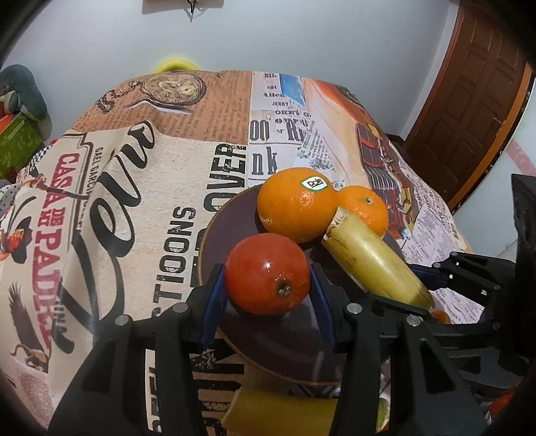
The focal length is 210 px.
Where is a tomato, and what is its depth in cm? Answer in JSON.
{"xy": [267, 268], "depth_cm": 9.6}
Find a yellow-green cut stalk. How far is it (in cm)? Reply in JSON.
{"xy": [367, 259], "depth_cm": 13.1}
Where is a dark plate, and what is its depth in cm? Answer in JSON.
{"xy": [285, 345], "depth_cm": 11.8}
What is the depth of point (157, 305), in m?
0.129
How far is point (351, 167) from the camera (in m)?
0.272
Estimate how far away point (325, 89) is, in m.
0.398
